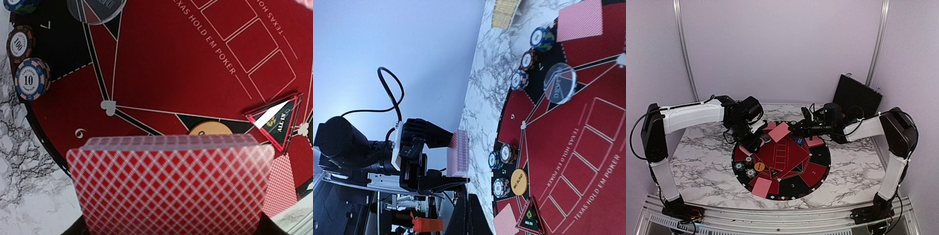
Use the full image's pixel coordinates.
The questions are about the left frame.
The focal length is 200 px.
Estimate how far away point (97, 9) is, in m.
0.162
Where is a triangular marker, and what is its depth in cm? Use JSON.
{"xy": [276, 121], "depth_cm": 18.1}
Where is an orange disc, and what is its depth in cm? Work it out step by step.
Pixel: (211, 129)
Edges: (193, 128), (228, 128)
Apparent span = 228 - 193 = 35 px
True span ≈ 3.4 cm
Distance = focal length * true span / apparent span = 200 * 3.4 / 35 = 19.4 cm
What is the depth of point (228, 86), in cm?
18.1
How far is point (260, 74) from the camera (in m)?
0.179
